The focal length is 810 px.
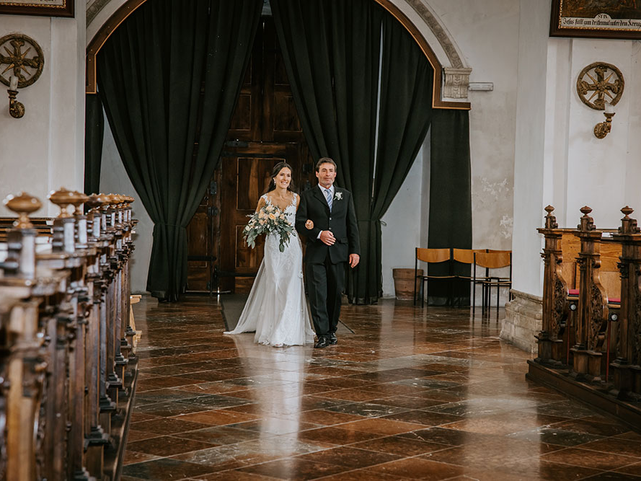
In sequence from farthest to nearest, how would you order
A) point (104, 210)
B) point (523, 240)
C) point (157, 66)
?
point (157, 66) → point (523, 240) → point (104, 210)

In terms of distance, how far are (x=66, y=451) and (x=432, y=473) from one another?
1643mm

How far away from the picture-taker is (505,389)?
200 inches

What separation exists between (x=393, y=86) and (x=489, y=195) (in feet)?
6.16

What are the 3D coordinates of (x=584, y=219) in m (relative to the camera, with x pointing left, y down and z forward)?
(-1.63, -0.13, 4.96)

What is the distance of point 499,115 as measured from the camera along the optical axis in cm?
1034

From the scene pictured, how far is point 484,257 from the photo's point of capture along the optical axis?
9.65 m

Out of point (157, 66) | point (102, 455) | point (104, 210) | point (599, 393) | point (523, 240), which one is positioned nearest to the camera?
point (102, 455)

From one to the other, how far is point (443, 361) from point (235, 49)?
18.0 feet

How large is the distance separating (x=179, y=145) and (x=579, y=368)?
21.1 feet

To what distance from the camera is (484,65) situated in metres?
10.3

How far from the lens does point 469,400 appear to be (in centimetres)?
472

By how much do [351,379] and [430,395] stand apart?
0.65m

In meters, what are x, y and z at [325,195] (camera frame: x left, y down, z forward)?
(-0.04, -0.37, 6.74)

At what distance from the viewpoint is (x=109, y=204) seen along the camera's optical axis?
13.8 feet

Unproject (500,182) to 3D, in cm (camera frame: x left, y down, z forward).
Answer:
(-232, -75, 1039)

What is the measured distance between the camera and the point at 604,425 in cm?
419

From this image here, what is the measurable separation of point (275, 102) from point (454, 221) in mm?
2863

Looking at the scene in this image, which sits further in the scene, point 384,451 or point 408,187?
point 408,187

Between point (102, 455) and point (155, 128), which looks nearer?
point (102, 455)

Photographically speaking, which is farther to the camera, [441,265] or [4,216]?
[441,265]

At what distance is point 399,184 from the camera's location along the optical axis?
34.0 feet

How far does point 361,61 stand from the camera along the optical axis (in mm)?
10203
